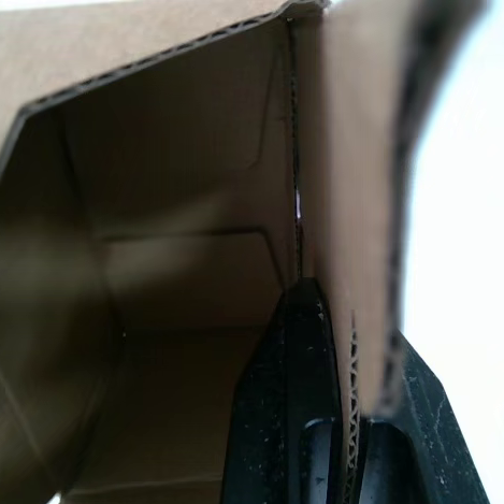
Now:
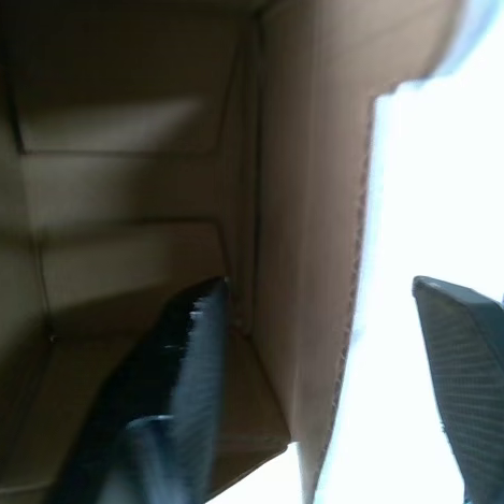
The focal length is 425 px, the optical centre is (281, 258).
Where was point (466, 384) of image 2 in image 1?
on the gripper
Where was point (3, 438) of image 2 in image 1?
on the gripper
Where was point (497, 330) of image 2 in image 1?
on the gripper
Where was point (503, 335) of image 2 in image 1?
on the gripper
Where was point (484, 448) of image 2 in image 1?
on the gripper
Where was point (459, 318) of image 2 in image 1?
on the gripper
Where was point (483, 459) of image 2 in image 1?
on the gripper
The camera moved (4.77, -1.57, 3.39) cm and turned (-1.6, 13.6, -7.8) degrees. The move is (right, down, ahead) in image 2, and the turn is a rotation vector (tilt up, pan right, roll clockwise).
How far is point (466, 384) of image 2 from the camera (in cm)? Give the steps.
Match in image 1: it moves with the camera, so can't triangulate
Estimated depth ≈ 7.4 cm
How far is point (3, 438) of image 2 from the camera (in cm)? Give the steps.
Match in image 1: it moves with the camera, so can't triangulate
Estimated depth ≈ 11.1 cm
